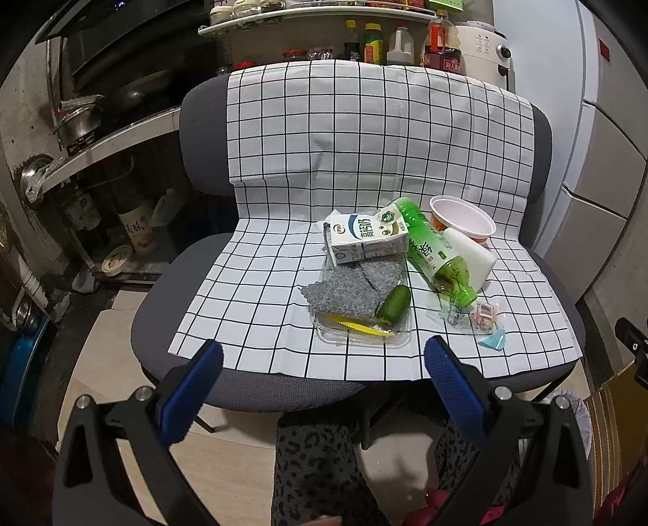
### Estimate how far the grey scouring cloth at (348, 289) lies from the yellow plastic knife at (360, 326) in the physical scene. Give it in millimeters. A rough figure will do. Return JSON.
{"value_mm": 50}

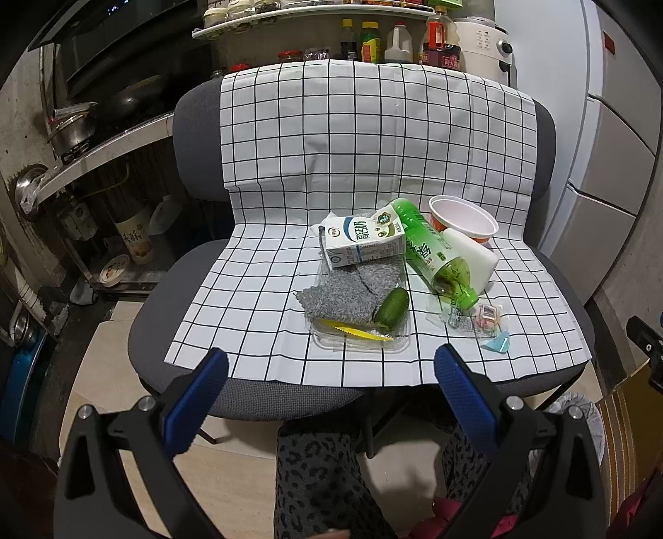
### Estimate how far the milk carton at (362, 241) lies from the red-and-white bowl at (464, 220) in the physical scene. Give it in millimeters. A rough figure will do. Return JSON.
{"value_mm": 289}

